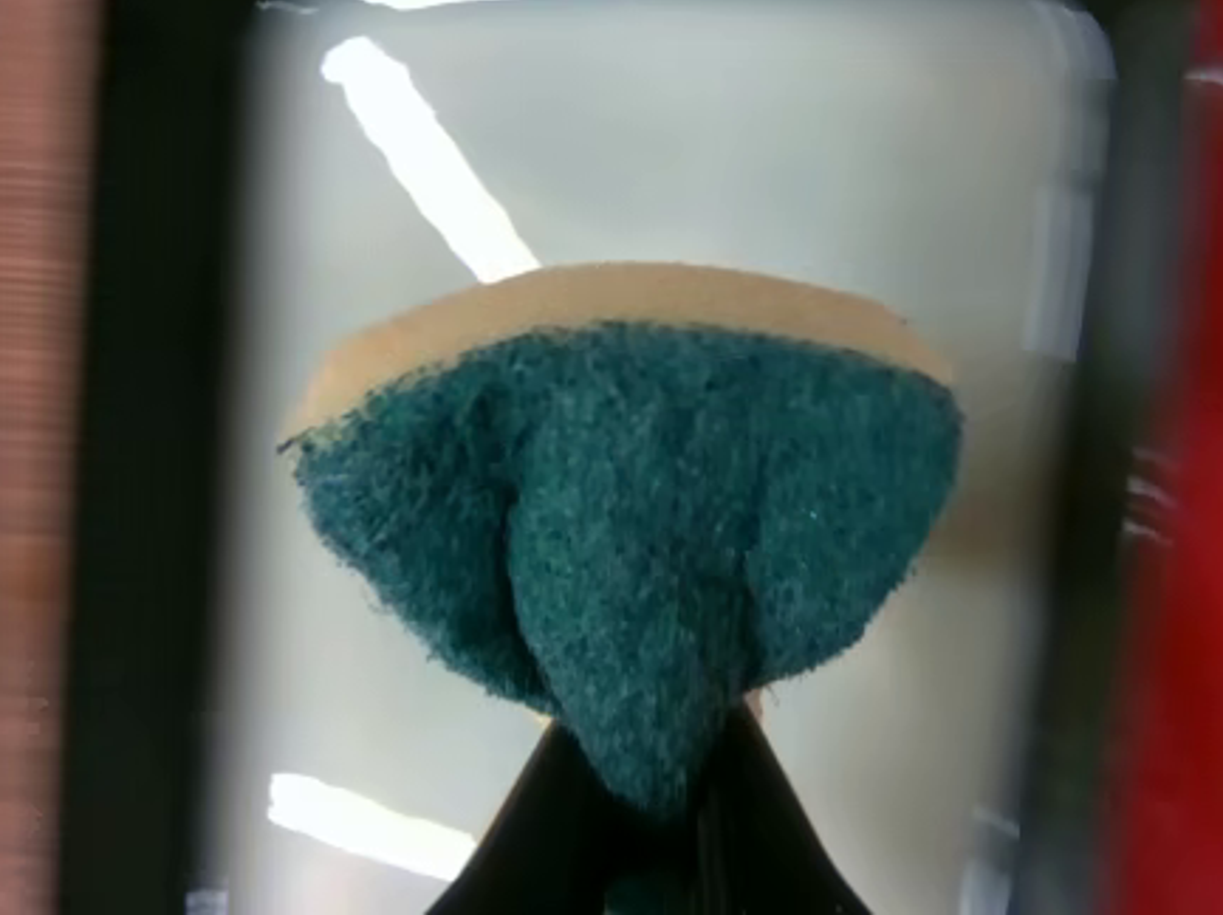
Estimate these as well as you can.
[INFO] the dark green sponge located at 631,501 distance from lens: 7.8 cm
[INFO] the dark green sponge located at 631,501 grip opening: 4.1 cm
